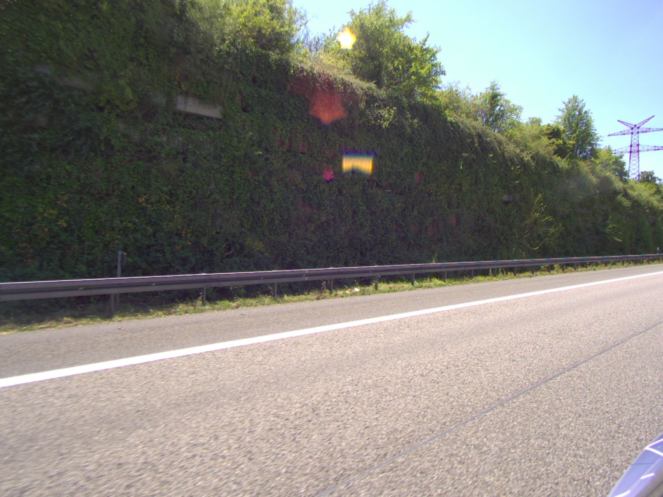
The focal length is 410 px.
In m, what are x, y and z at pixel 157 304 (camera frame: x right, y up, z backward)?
(-4.43, -1.37, -10.49)

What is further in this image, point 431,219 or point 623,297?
point 431,219

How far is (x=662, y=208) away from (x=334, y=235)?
5689 centimetres

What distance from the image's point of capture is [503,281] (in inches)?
641

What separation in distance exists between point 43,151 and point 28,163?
71 cm

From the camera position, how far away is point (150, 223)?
1164cm

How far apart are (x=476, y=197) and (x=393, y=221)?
290 inches

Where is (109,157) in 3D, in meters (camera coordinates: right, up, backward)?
(-6.03, 2.38, -11.17)

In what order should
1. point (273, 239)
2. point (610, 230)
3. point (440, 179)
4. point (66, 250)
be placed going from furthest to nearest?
point (610, 230)
point (440, 179)
point (273, 239)
point (66, 250)

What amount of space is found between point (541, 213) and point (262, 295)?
2355cm

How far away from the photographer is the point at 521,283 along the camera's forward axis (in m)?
15.6

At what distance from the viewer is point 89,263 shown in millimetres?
10497

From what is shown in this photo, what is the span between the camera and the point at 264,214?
45.5 feet

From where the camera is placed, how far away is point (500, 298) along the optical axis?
11.6 m

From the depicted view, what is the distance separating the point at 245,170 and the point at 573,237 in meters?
28.4

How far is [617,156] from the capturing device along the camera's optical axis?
50993 mm

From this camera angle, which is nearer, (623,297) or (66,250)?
(66,250)

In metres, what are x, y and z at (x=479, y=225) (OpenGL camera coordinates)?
(8.28, 1.24, -23.32)

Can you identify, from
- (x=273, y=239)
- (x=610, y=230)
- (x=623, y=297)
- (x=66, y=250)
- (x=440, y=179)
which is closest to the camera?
(x=66, y=250)

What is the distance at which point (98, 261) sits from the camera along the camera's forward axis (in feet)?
33.8

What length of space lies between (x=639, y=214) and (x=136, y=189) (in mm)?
53079

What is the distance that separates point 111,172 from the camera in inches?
433
